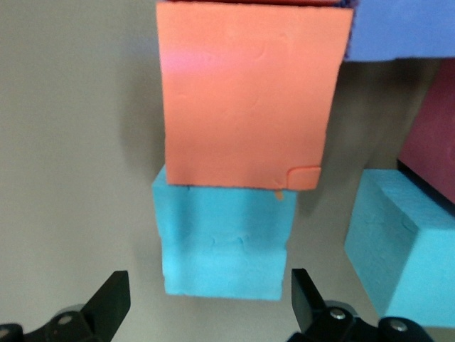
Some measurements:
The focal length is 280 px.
Q1. Determine the displacement, expressed in the gripper frame, that brings the fingertips to the light blue matte foam cube at (397, 28). A rough figure will do.
A1. Right: 0.06 m; up: 0.11 m; back: 0.07 m

Q2. What about the pink block at (427, 153), within 0.1 m of the jaw tips?
A2. Nope

Q3. Based on the wrist camera, what up or down move of the end effector aligns it with the light blue block at (225, 235)? A rough figure will do.
A3. Up: 0.04 m

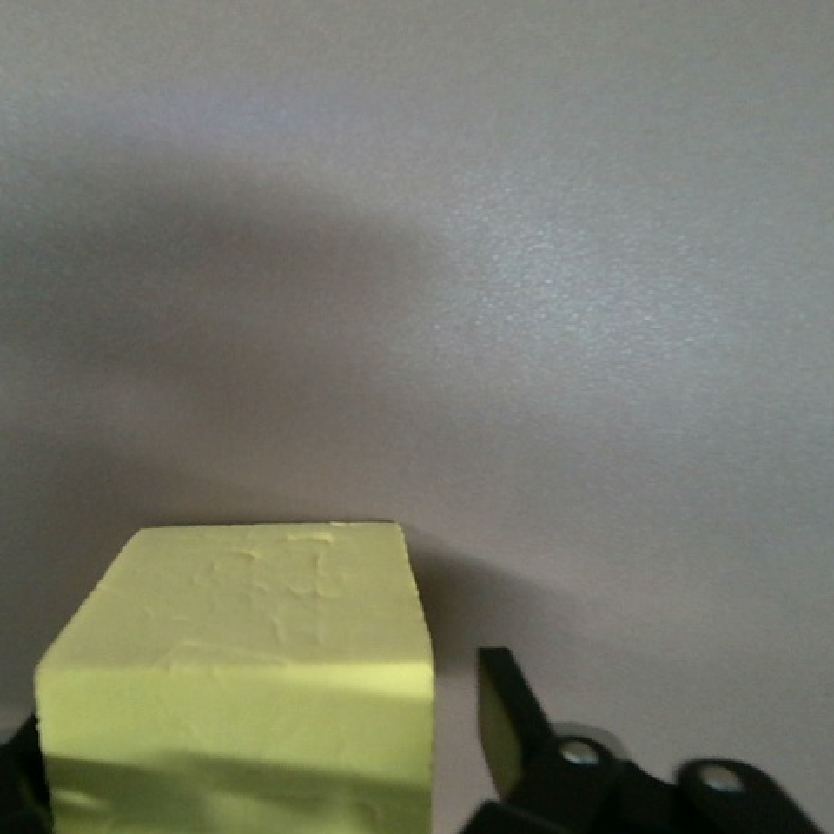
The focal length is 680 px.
Q4. What about the yellow block, within 0.11 m of the jaw tips?
A4. Yep

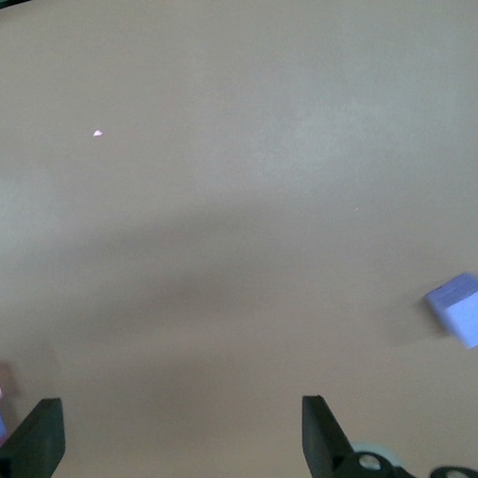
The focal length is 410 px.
Q5. What about the light blue cube at (470, 305), within 0.23 m of the jaw tips?
A5. Nope

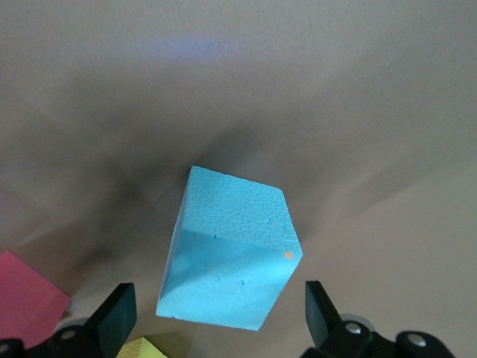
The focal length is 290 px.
Q6. What about the pink block, within 0.3 m of the jaw tips?
A6. Yep

